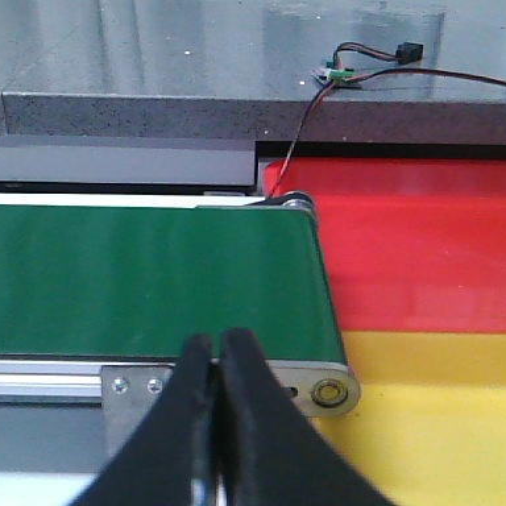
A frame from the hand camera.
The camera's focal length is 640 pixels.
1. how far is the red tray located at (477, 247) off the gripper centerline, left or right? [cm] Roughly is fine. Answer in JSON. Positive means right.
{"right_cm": 21}
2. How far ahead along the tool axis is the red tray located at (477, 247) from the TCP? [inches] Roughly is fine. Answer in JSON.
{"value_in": 15}
